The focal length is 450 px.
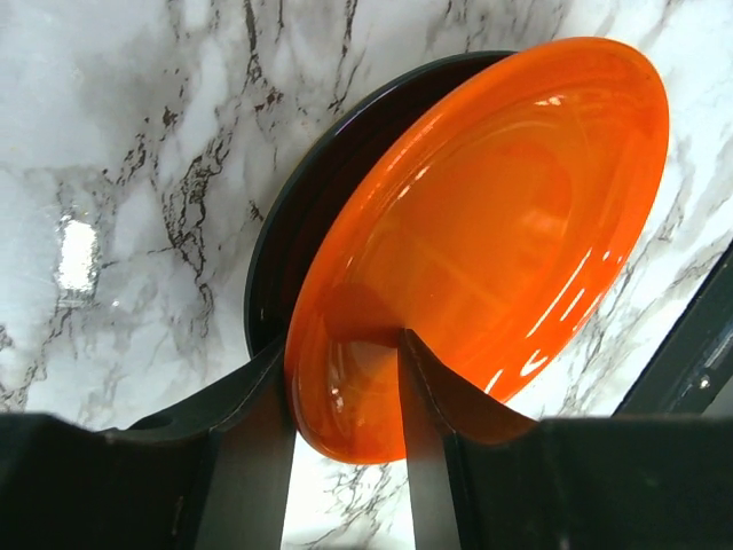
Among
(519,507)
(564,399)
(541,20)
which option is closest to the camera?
(519,507)

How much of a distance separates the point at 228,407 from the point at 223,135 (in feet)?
0.263

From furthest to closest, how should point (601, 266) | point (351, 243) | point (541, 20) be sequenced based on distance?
point (601, 266) → point (541, 20) → point (351, 243)

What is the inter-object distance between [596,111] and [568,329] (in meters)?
0.090

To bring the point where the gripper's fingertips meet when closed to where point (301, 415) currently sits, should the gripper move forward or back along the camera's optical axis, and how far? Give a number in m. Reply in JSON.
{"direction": "back", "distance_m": 0.024}

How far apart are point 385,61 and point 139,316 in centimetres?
11.1

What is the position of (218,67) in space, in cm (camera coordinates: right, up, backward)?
(-4.0, 5.7, -11.8)

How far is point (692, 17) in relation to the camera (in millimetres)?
177

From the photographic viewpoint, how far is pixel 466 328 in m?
0.172

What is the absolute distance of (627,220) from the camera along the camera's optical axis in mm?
169

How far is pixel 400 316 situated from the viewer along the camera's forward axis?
149mm

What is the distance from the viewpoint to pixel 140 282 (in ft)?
0.451

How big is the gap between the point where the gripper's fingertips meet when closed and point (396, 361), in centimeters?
1.9

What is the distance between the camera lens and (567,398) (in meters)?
0.283

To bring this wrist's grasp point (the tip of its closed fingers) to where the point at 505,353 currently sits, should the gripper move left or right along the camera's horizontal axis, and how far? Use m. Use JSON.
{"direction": "right", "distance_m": 0.063}

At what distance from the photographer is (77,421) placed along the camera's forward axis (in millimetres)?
151

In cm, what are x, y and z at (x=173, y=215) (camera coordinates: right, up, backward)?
(-5.8, 1.9, -13.2)

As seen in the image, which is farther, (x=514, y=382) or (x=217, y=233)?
(x=514, y=382)

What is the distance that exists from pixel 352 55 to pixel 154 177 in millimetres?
67

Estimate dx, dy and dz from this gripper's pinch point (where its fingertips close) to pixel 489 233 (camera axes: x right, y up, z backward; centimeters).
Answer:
(4.8, 3.5, -0.7)

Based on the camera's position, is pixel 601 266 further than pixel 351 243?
Yes

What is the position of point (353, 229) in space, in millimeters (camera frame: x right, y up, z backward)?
(-4, 12, -103)

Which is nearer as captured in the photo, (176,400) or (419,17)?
(419,17)

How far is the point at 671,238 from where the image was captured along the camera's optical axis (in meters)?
0.245

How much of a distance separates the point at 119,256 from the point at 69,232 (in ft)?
0.046

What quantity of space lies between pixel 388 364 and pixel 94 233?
9.8cm

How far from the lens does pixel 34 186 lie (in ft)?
0.375
